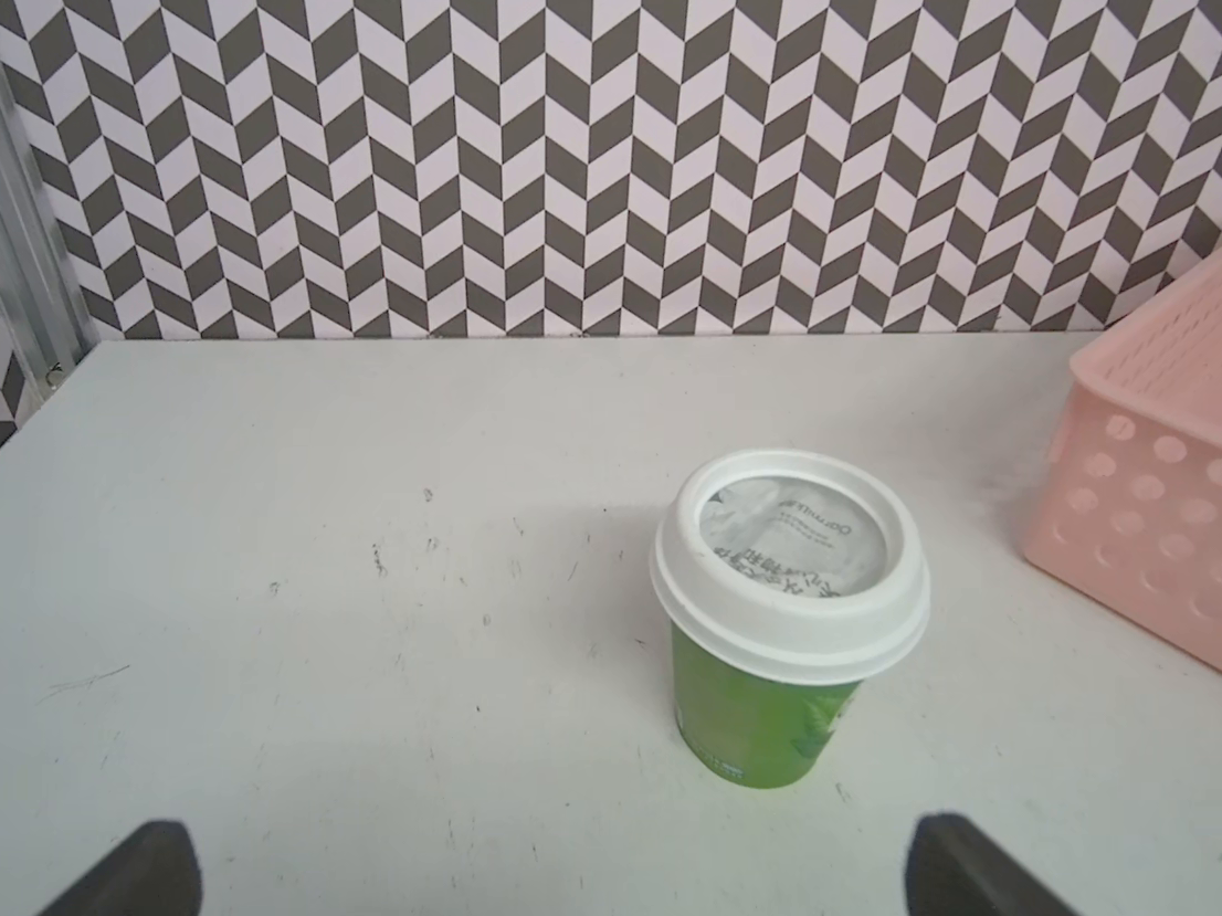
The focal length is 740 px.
will need to grip the green yogurt at (769,657), how wide is it
[A] 6.5 centimeters
[B] 3.6 centimeters
[C] 1.9 centimeters
-> A
What distance separates the green yogurt at (769,657) from the camera?
[A] 18.0 centimeters
[B] 31.2 centimeters
-> A
